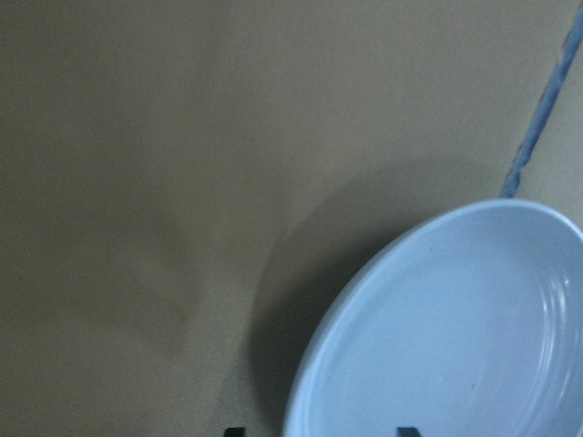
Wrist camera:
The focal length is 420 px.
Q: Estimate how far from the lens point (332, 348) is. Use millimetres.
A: 197
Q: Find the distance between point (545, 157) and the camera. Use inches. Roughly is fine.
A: 9
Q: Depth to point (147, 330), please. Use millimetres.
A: 175
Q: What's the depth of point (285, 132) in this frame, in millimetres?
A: 179
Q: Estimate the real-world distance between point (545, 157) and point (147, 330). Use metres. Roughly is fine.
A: 0.22
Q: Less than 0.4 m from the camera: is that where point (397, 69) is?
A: Yep
